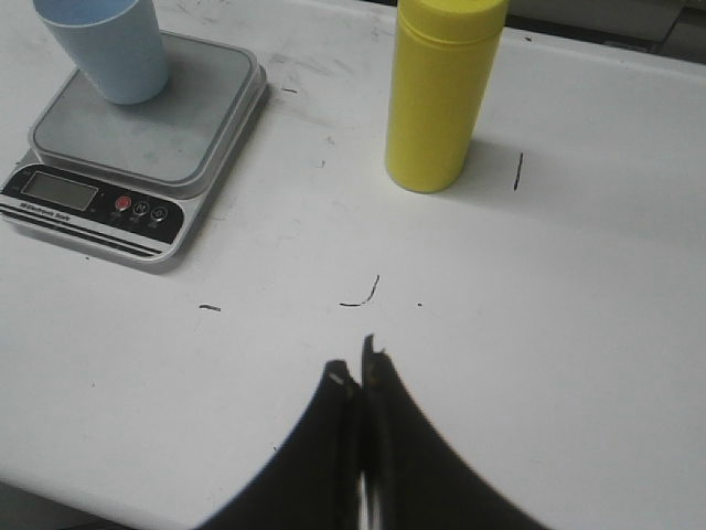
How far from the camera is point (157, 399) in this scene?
0.351m

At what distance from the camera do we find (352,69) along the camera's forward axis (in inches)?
19.52

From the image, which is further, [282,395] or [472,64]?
[282,395]

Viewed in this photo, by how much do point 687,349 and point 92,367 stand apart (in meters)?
0.396

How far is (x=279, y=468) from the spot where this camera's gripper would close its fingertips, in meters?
0.044

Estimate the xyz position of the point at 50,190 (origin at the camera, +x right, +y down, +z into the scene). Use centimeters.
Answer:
(-22.1, -4.5, 40.4)

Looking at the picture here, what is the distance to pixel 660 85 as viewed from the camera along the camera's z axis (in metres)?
0.486

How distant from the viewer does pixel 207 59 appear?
0.446 m

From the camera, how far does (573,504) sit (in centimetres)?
32.1

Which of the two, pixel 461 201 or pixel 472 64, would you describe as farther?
pixel 461 201

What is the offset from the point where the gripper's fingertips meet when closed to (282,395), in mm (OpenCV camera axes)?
(-46, 61, 236)

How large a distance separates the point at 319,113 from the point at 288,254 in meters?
0.140

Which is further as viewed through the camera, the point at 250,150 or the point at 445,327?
the point at 250,150

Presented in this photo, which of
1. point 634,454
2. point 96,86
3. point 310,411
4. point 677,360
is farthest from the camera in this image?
point 96,86

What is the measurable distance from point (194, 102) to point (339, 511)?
1.335 ft

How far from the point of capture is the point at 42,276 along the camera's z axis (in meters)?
0.393

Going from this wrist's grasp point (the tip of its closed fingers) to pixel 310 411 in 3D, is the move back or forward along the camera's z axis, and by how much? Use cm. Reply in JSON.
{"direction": "back", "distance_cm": 2.7}

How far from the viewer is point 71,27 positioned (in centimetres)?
34.1

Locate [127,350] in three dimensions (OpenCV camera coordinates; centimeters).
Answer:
(-14.9, 6.6, 36.6)

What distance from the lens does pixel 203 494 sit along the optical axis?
32.3cm

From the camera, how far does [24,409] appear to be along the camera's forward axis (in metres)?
0.347

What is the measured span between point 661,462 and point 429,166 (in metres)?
0.240

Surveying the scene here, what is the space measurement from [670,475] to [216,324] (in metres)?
0.300

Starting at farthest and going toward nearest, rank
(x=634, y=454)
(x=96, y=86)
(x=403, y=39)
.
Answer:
(x=96, y=86) > (x=634, y=454) > (x=403, y=39)

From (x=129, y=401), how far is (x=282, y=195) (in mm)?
182

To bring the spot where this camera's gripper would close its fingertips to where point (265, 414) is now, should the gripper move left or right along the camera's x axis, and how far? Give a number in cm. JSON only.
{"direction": "left", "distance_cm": 5.7}

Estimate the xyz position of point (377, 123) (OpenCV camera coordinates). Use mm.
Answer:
(24, -110, 465)
